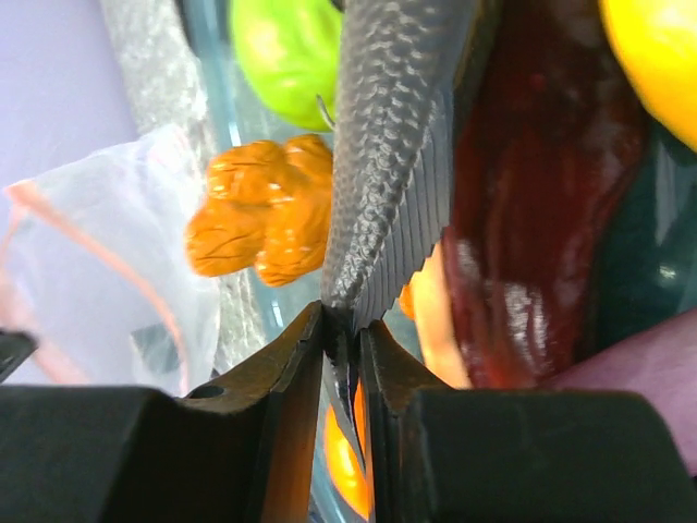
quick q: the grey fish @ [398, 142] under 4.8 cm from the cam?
no
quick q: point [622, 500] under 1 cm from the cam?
no
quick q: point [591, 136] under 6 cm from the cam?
no
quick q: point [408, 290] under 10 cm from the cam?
no
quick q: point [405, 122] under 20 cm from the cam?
yes
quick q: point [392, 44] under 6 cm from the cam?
no
